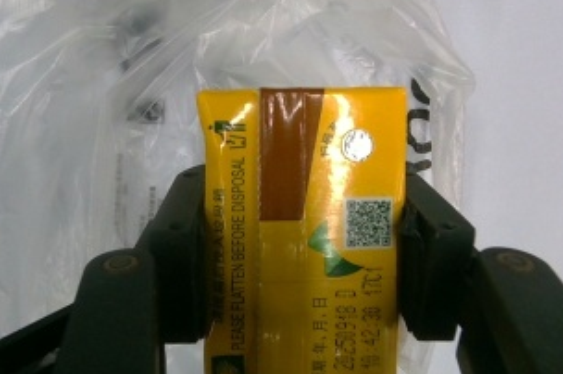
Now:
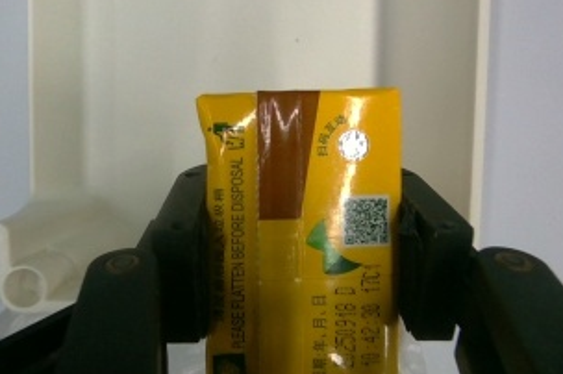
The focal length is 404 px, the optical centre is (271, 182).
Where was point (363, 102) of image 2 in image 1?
moved
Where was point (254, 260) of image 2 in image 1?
moved
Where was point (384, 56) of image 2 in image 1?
out of view
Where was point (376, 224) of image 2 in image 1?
moved
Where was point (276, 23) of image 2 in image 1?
out of view
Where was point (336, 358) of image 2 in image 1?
moved
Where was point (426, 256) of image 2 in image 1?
on the gripper
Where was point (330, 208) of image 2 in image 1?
moved
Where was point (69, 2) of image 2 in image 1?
out of view
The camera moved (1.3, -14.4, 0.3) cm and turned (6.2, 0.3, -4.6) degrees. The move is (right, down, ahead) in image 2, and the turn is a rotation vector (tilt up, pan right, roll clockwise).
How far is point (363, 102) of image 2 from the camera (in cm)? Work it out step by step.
Same point in image 1: it moved, so can't triangulate
Depth by eye ~ 8.0 cm
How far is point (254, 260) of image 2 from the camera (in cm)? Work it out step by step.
Same point in image 1: it moved, so can't triangulate
Depth by eye ~ 7.9 cm
